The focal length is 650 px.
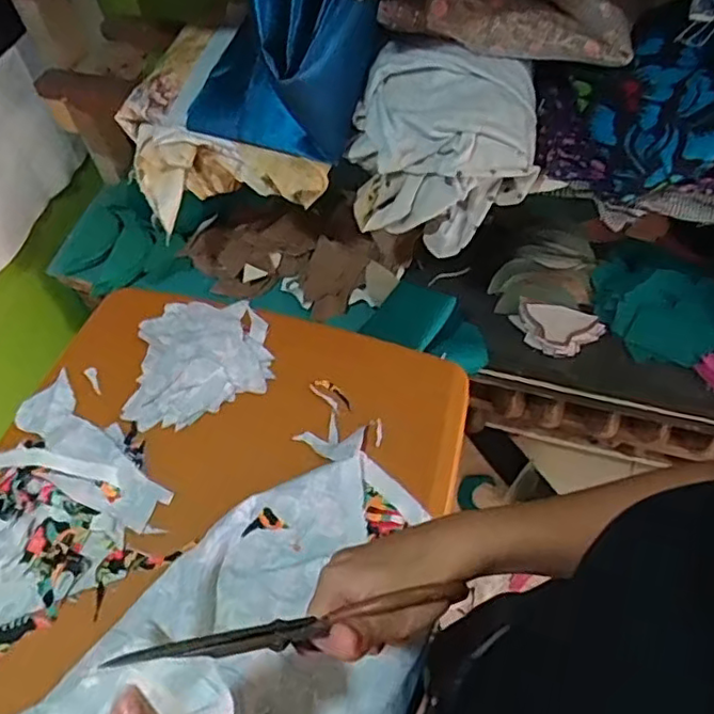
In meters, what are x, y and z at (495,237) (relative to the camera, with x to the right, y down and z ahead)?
(0.194, -0.168, 0.897)

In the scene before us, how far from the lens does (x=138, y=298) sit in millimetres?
817

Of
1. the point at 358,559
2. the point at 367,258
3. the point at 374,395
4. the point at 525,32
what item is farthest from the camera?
the point at 367,258

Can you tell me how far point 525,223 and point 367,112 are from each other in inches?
13.18

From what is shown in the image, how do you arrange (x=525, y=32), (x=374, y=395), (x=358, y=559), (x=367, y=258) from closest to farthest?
(x=358, y=559)
(x=525, y=32)
(x=374, y=395)
(x=367, y=258)

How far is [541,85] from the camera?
0.679 metres

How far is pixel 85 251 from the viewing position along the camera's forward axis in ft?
3.245

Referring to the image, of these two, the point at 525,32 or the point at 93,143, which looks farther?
the point at 93,143

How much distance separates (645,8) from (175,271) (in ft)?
2.300

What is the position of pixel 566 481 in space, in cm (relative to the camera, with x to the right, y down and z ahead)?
(42.9, 25.3, 136.4)

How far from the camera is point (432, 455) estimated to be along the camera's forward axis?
0.721 m

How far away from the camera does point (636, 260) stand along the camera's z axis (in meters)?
0.893

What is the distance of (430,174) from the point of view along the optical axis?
2.129ft

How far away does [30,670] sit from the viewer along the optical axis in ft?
1.941

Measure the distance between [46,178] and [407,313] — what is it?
63.6 cm

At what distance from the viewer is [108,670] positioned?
0.336 m

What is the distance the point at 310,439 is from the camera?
2.276 ft

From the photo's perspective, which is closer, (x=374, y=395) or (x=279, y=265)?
(x=374, y=395)

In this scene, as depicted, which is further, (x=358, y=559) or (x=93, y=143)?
(x=93, y=143)

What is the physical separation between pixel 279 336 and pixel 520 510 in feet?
1.397

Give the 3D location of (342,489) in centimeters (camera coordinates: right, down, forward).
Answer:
(-1.5, 13.0, 65.6)

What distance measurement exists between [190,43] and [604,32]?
0.458m

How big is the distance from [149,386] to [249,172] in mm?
268
